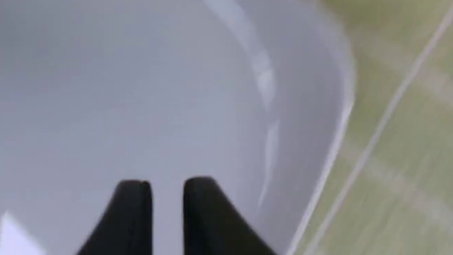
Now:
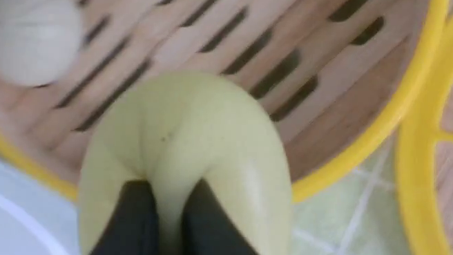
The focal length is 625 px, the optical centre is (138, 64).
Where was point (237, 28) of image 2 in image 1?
out of view
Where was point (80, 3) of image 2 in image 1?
out of view
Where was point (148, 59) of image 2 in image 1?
out of view
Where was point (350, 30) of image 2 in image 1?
out of view
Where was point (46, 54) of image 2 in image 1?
out of view
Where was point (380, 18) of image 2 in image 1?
out of view
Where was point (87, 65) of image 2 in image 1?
out of view
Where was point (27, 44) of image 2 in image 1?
out of view
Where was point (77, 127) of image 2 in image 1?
out of view
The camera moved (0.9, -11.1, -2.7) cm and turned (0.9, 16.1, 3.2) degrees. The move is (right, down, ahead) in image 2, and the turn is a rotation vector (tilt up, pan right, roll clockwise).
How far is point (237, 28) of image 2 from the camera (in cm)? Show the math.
Same point in image 1: out of view, so can't triangulate
Depth ≈ 26.5 cm
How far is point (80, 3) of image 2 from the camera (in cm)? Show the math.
Same point in image 1: out of view, so can't triangulate
Depth ≈ 28.1 cm
